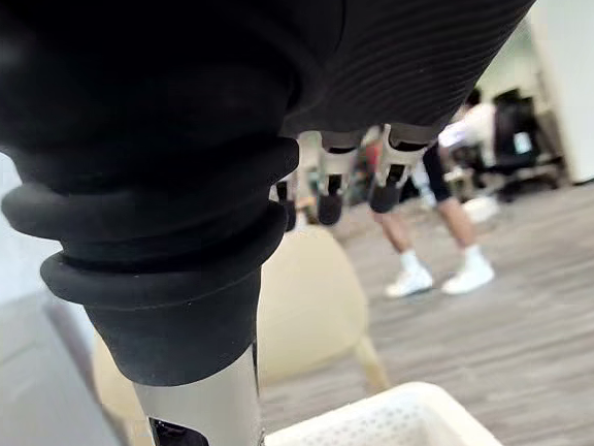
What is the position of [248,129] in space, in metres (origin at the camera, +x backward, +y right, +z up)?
(-0.056, -0.009, 0.016)

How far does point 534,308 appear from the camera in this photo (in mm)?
1141

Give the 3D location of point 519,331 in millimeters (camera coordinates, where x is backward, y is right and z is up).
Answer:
(-1056, 756, -371)

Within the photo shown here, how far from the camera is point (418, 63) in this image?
73mm

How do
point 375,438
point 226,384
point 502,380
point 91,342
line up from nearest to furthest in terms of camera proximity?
point 226,384 < point 375,438 < point 91,342 < point 502,380

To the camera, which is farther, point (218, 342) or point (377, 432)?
point (377, 432)

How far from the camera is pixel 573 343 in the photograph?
922 mm

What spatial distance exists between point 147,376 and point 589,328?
132.3 centimetres

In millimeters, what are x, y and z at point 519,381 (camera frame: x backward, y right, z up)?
(-865, 624, -446)

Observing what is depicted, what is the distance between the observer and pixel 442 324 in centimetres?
124.9

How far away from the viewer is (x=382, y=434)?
342mm

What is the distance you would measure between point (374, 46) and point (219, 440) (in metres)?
0.101

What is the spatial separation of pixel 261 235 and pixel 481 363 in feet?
3.857

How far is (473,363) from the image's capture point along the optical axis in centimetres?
99.0

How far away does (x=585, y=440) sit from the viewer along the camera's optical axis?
65.2 centimetres

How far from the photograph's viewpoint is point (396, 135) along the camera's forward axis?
0.350ft

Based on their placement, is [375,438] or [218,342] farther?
[375,438]

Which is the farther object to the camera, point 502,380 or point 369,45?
point 502,380

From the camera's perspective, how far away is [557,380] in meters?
0.826

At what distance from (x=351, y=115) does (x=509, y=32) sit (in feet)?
0.128

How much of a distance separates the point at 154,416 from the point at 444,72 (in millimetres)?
110

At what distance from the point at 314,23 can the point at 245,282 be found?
0.168 ft

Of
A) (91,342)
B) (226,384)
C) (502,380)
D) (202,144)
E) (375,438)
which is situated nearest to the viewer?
(202,144)
